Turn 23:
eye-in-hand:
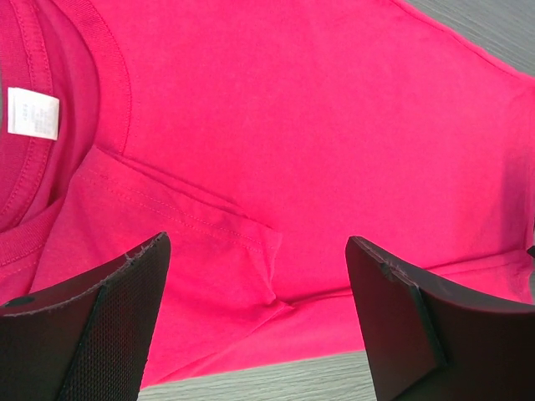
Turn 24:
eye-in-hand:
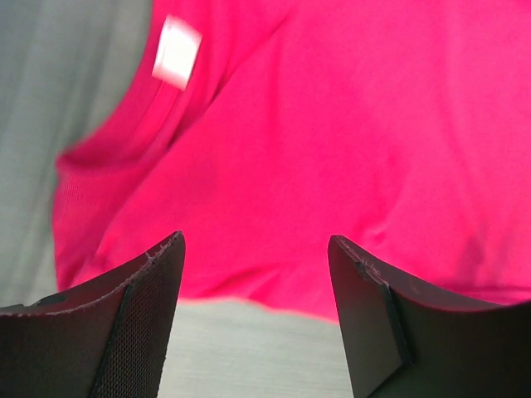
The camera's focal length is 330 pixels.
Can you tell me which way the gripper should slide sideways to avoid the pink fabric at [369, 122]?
Left
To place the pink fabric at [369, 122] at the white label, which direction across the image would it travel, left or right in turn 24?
Left
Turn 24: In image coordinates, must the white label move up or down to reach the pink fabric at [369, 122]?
Down
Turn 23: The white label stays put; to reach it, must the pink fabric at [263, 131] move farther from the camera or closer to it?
Closer
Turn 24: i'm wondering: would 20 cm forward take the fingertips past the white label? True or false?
True
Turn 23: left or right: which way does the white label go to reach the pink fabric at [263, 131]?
Right
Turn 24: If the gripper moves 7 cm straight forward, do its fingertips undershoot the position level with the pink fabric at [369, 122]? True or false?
True
